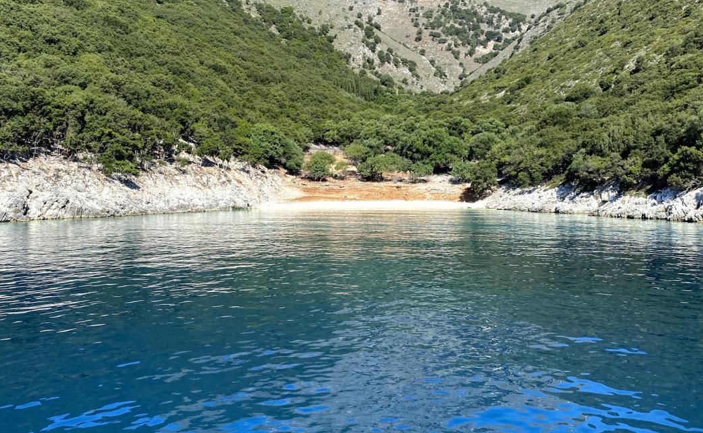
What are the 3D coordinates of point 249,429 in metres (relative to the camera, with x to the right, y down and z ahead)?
(-2.05, 4.30, 10.40)

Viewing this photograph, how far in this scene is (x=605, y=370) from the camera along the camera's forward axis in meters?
13.6

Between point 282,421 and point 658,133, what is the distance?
81.7 m

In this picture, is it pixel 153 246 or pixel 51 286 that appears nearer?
pixel 51 286

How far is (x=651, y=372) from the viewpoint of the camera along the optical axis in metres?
13.5

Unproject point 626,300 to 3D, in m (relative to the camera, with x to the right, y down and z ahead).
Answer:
(11.71, 3.57, 21.89)

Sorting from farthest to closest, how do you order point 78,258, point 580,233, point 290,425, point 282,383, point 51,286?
point 580,233, point 78,258, point 51,286, point 282,383, point 290,425

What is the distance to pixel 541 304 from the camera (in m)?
21.4

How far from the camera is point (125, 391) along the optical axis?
492 inches

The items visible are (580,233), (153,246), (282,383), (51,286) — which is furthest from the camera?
(580,233)

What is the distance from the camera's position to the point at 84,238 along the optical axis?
46.2 metres

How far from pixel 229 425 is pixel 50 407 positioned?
4382mm

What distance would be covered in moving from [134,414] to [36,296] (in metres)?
15.1

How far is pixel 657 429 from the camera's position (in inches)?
403

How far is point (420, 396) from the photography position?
1201cm

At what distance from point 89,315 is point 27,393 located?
25.1ft

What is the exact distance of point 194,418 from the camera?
10.9 meters

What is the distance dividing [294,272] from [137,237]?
24.1 m

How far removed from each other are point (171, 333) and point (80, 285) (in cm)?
1091

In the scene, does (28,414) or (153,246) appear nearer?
(28,414)

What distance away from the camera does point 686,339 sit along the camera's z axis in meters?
16.4

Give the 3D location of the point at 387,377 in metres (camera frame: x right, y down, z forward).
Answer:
(0.93, 4.15, 13.25)

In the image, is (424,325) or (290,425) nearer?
(290,425)
